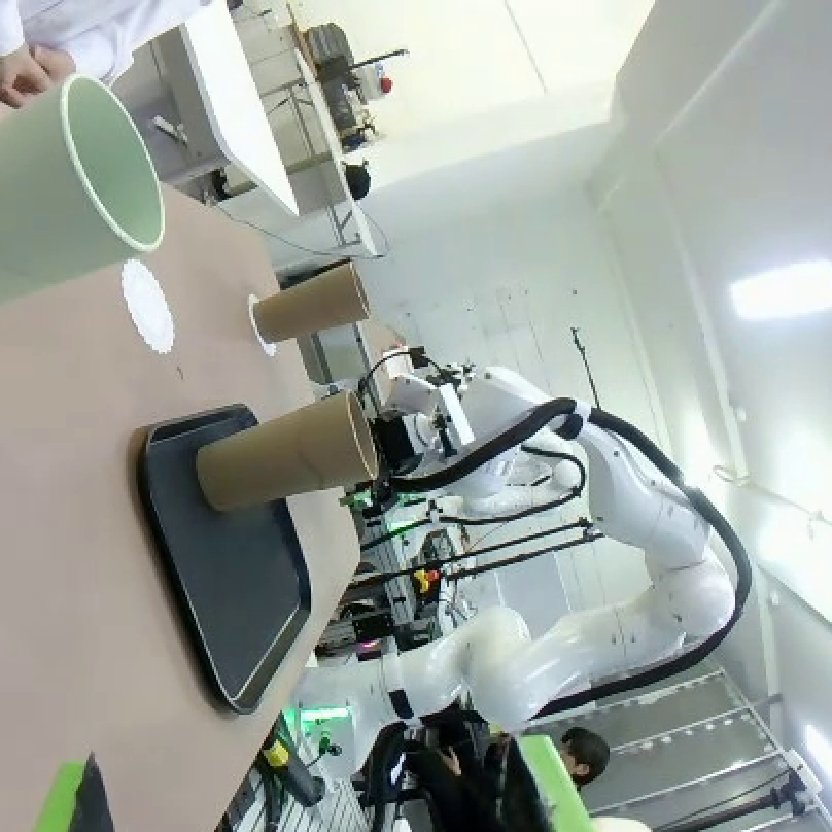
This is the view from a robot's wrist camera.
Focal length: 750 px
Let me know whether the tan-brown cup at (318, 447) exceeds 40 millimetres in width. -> yes
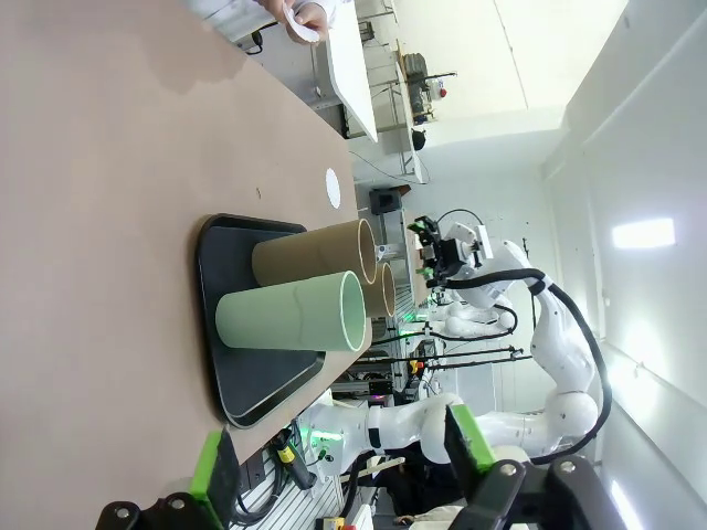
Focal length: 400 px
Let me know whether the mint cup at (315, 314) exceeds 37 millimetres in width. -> yes
